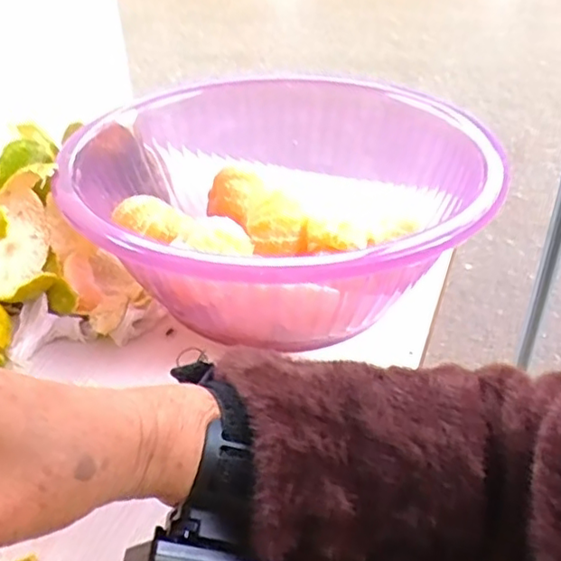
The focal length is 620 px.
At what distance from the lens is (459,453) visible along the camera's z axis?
29.2cm

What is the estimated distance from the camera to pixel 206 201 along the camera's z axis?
56.9cm

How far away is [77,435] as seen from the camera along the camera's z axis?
0.228 meters

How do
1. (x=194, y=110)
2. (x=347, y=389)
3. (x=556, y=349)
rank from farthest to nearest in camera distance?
(x=556, y=349) → (x=194, y=110) → (x=347, y=389)

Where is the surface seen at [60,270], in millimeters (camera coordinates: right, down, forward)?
(-163, -7, 458)

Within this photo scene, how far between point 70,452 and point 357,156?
425 mm

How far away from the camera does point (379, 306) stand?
0.441m

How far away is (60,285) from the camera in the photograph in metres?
0.445

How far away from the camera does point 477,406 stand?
1.029 ft

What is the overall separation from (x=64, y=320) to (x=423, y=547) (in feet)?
0.962

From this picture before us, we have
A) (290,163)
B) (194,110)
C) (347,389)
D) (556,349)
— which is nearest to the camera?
(347,389)

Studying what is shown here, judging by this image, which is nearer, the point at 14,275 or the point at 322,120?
the point at 14,275

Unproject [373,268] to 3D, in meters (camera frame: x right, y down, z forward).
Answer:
(0.051, -0.006, 0.340)

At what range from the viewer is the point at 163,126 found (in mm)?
541

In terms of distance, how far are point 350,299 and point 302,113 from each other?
22.1 cm

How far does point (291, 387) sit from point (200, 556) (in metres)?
0.080

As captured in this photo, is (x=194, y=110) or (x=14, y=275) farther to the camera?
(x=194, y=110)

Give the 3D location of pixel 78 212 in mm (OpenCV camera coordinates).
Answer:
(-124, -41, 380)

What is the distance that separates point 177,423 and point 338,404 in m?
0.074

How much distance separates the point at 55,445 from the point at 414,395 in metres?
0.170

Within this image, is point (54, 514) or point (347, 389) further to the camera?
point (347, 389)

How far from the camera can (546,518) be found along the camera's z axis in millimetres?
276

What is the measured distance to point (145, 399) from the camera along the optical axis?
0.858 feet
